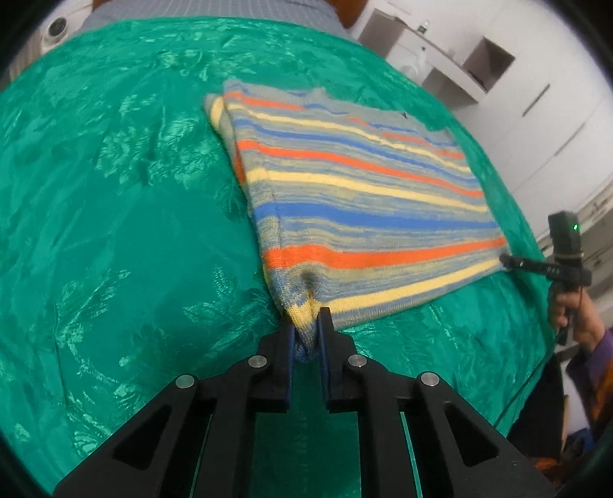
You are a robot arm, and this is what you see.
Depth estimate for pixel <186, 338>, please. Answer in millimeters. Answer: 97mm.
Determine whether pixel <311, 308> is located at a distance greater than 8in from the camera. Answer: No.
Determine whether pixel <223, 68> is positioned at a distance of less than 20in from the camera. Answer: Yes.
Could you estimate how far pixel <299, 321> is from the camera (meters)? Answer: 0.109m.
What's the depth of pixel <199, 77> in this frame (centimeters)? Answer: 19.8cm.
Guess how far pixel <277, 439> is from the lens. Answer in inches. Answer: 3.6in.
